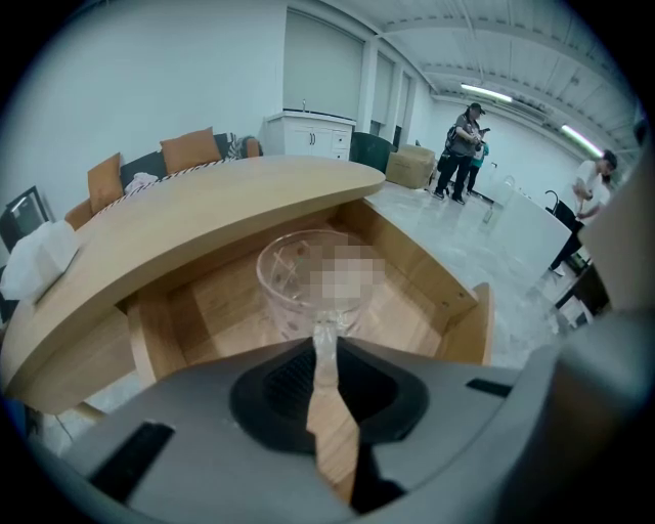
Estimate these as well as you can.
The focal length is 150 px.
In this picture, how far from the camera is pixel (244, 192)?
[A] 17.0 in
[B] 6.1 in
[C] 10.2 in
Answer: B
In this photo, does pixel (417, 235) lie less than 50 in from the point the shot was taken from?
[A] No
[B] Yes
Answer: B
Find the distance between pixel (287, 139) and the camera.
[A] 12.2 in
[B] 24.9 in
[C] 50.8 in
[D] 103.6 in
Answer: C
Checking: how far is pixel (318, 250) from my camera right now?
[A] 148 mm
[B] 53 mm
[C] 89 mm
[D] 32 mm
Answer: A
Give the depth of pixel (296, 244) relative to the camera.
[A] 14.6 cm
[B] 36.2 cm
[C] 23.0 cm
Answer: A
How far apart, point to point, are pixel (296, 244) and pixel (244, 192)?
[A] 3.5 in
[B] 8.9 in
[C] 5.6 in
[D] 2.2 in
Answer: A
